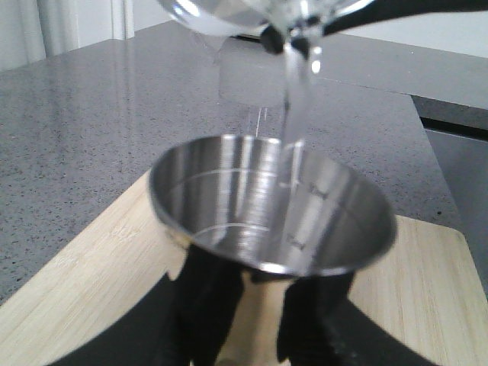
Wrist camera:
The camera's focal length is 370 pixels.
Measured left/right from the fingertips, the lip @ (293, 34) sits one centimetre to the right.
The vertical component of the lip @ (293, 34)'s offset from the gripper axis, in the wrist image, is seven centimetres up.
